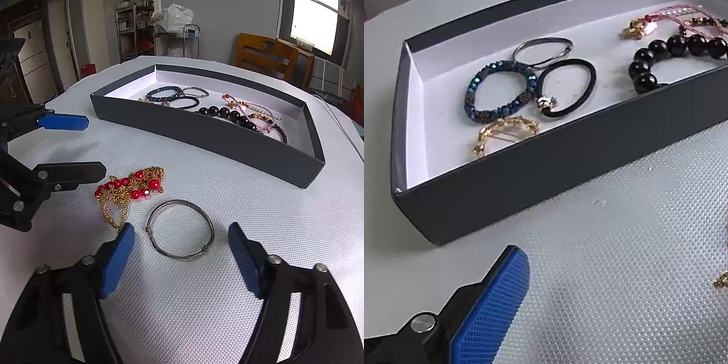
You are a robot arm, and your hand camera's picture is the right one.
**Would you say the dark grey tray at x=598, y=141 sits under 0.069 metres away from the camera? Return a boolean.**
false

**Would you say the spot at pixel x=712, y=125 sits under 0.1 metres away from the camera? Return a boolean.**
false

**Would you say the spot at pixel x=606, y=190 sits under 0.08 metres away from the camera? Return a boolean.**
false

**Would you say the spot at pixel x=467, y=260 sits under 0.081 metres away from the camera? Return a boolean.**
false

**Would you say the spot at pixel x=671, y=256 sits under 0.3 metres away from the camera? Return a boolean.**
true

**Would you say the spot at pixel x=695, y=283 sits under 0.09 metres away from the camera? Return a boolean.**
false

